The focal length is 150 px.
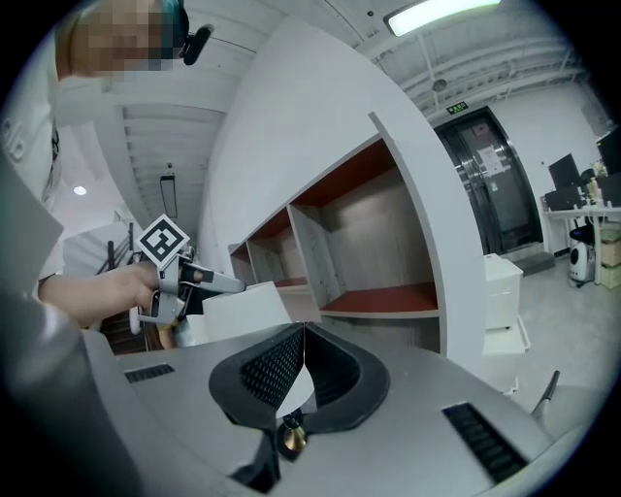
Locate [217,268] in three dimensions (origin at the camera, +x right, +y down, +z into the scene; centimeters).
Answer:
(-121.0, 26.7, 175.0)

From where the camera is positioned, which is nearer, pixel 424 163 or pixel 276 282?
pixel 424 163

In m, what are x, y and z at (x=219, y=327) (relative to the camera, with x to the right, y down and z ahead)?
(-0.115, 0.102, 0.159)

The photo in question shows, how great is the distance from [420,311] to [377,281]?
0.584 ft

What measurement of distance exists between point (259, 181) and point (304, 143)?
34.5 centimetres

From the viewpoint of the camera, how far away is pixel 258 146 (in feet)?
2.264

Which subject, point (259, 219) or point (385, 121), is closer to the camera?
point (385, 121)

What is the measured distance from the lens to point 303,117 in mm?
453

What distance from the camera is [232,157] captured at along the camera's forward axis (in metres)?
0.984

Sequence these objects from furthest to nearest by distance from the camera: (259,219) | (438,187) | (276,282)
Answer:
(259,219), (276,282), (438,187)

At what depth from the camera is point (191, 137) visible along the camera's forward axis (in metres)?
1.239

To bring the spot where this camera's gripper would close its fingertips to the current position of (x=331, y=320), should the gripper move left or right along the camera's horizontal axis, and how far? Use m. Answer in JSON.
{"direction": "right", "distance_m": 0.063}

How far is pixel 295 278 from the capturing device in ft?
1.939

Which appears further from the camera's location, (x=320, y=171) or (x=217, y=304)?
(x=320, y=171)

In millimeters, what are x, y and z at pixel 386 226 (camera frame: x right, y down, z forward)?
(183, -51, 322)

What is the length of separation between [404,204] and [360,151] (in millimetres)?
159

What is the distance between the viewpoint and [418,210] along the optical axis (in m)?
0.166

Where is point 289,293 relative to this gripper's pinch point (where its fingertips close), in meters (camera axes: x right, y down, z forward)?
(-0.079, 0.146, 0.516)

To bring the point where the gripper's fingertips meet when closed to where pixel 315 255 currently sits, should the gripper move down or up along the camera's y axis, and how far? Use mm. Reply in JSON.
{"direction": "up", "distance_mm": 34}

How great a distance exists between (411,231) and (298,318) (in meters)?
0.560

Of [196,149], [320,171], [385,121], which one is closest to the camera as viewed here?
[385,121]

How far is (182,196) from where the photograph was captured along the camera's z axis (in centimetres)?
212.9

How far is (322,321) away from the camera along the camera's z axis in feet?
1.082

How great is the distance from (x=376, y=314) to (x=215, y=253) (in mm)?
1978

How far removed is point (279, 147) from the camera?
565 mm

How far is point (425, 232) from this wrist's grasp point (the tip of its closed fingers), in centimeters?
18.7

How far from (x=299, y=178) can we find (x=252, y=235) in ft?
0.908
